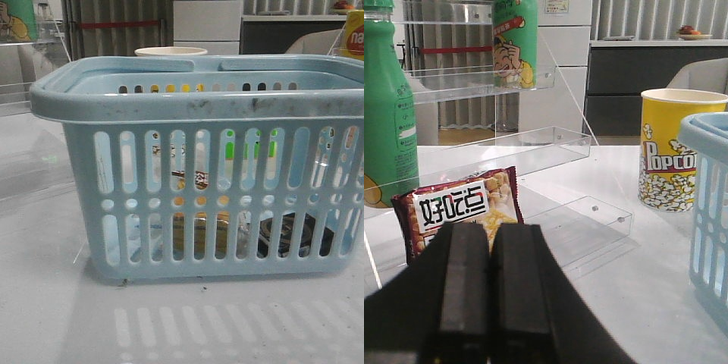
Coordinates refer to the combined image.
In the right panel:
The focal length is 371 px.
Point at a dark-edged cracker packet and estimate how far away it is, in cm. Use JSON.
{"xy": [462, 208], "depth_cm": 37.5}
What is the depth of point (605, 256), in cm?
47.7
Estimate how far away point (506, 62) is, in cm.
53.3
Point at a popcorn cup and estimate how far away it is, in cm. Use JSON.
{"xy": [670, 159], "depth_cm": 55.6}
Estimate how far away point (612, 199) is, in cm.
64.0
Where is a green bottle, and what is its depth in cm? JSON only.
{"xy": [384, 122], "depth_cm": 35.5}
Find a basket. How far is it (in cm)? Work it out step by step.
Location: (712, 197)
Opposite edges: (706, 113), (706, 308)
Span in pixels = 308 - 113 = 195 px
Real span ~ 19.8 cm
Depth = focal length * real span / span in pixels = 371 * 19.8 / 195 = 37.7 cm
